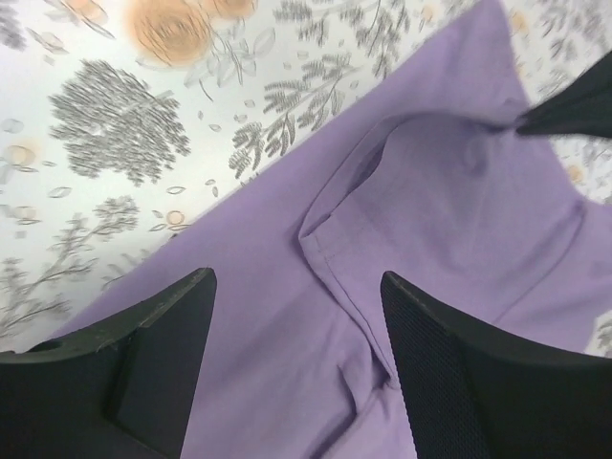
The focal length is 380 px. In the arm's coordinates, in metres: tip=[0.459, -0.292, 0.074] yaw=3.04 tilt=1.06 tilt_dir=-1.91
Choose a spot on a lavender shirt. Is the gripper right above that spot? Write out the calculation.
Lavender shirt: pixel (419, 185)
Going straight down, the gripper lands at: (256, 279)
Offset right in the picture ≈ 0.108 m
Offset up in the picture ≈ 0.061 m
Picture right, in the arm's axes = (cos(yaw), sin(yaw)) = (cos(3.04), sin(3.04)) = (-0.995, 0.101)
Picture up, in the arm's axes = (-sin(yaw), cos(yaw)) = (-0.101, -0.995)
Move = offset right * picture right + offset up * picture up = 0.108 * (-0.995, 0.101) + 0.061 * (-0.101, -0.995) = (-0.114, -0.050) m
Target = tip + move = (0.459, -0.292) + (-0.114, -0.050) = (0.345, -0.342) m
Length of the move = sqrt((-0.114)^2 + (-0.050)^2) = 0.124 m
Lined up (within 0.02 m)? 0.124 >= 0.02, so no
